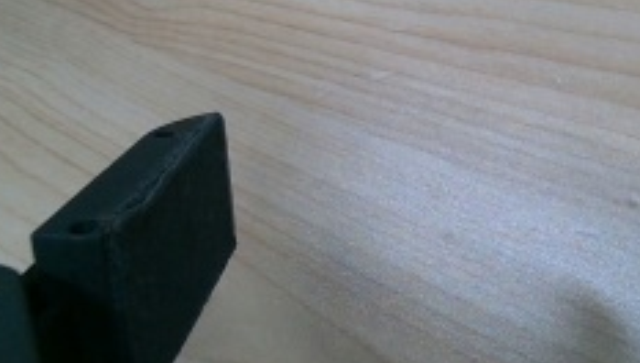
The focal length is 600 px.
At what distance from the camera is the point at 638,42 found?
0.140 meters

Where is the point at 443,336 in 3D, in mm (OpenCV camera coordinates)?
(24, 30, 116)

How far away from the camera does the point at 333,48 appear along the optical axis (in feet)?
0.489

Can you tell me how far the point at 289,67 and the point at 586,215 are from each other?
0.078 m

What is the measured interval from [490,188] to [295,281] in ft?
0.150

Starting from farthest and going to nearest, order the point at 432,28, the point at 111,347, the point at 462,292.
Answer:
the point at 432,28 → the point at 462,292 → the point at 111,347

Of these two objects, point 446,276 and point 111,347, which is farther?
point 446,276

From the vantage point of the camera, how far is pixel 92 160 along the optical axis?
0.468ft

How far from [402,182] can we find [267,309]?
0.125 feet

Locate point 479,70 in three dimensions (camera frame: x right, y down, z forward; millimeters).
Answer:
(39, -27, 141)

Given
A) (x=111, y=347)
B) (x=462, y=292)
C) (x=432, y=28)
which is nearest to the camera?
(x=111, y=347)

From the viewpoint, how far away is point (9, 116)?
151 mm

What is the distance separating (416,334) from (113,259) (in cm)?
6.6

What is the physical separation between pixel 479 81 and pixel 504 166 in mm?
23

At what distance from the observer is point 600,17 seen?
0.474 feet

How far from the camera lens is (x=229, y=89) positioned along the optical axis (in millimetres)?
147

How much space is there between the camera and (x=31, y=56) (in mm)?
158

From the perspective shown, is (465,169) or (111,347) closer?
(111,347)

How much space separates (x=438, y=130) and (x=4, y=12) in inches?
4.67

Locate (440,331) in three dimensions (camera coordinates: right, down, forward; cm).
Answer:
(2.4, 2.9, 11.6)

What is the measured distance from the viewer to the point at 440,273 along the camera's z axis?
12.1 centimetres

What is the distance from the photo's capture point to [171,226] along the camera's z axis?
0.081 metres

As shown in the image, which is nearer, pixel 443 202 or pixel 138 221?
pixel 138 221
